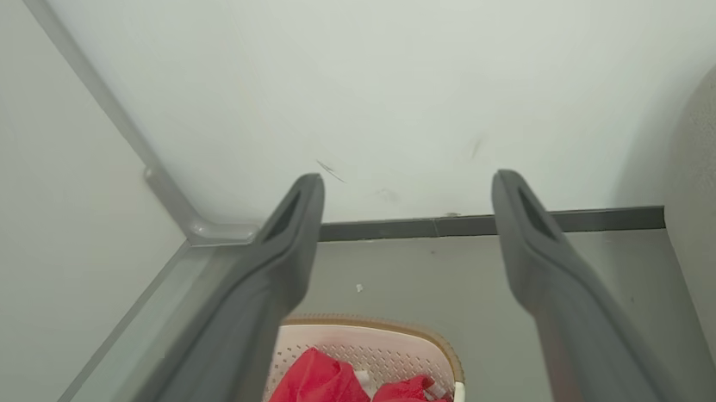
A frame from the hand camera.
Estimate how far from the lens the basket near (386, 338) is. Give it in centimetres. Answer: The camera is 51 centimetres from the basket near (386, 338).
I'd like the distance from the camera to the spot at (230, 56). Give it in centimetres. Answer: Maybe 64 centimetres.
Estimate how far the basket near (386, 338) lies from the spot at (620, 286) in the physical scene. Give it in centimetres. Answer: Estimated: 35 centimetres.
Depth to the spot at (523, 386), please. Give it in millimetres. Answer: Its depth is about 550 millimetres.
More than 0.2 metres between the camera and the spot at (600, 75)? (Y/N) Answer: Y
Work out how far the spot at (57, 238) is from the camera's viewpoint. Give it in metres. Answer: Depth: 0.69 metres.
